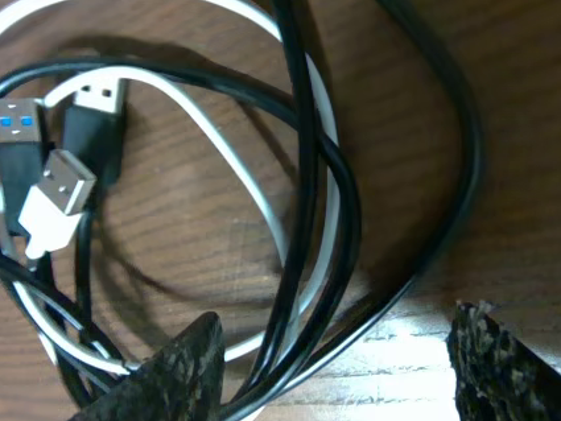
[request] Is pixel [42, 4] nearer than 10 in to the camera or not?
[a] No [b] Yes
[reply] b
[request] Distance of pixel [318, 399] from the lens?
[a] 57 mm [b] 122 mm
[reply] b
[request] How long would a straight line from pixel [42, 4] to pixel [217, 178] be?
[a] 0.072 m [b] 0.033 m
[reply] a
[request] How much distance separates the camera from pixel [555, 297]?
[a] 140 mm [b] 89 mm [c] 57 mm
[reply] b
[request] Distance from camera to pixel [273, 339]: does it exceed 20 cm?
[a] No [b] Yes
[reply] a
